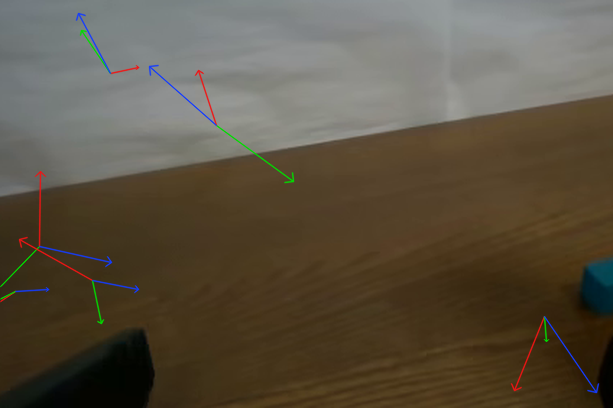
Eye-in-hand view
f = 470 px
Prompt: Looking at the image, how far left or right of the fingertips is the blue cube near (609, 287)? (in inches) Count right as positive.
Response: 6.1

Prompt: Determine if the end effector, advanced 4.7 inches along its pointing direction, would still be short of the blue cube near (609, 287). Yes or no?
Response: yes

